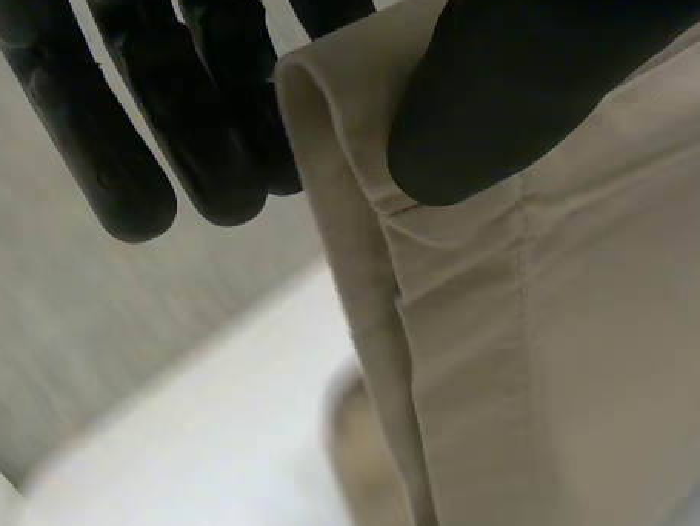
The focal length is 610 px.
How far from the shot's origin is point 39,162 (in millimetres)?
623

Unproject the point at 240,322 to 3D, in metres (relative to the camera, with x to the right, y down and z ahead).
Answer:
(-0.133, 0.072, 0.731)

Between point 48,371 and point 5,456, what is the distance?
11.1 cm

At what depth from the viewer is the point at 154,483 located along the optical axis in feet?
1.831

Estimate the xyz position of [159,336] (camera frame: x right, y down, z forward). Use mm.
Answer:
(-227, 87, 707)

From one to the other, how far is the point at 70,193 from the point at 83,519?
33.4 cm

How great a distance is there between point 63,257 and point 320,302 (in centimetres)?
29.3

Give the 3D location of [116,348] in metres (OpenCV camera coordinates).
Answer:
(-0.275, 0.101, 0.693)

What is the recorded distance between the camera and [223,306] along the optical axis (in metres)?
0.726

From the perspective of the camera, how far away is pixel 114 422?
2.256 feet

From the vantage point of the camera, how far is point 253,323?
2.345 ft

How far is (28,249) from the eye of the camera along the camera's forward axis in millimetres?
638

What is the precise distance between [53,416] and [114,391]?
0.244 ft

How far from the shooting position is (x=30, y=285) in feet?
2.120

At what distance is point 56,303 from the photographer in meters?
0.660

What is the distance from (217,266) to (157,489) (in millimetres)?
264

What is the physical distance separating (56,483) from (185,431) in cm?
16.5

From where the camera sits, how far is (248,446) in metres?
0.550
